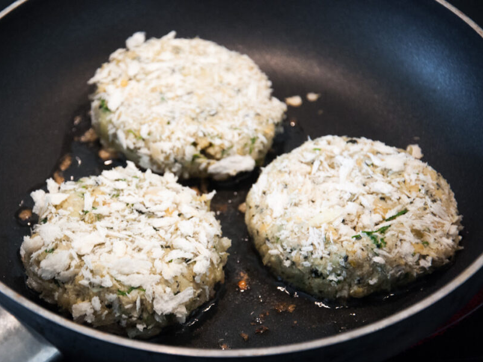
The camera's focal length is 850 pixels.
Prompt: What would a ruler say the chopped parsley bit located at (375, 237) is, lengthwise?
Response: 15 millimeters

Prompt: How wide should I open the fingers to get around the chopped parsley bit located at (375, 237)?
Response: 7 millimeters

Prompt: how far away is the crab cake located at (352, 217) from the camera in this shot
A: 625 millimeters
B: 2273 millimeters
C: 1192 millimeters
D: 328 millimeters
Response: D: 328 millimeters

